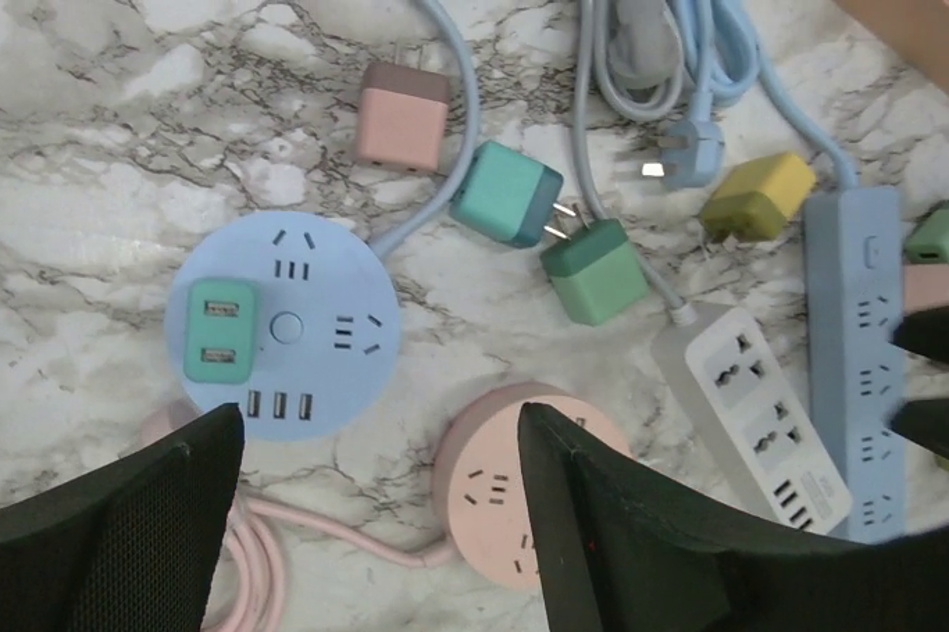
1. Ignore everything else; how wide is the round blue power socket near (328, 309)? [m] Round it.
0.11 m.
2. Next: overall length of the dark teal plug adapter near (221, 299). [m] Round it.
0.04 m.
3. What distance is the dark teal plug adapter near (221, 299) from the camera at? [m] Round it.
0.23 m.
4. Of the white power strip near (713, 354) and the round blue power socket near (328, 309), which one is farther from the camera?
The white power strip.
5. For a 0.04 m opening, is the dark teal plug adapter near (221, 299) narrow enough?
Yes.
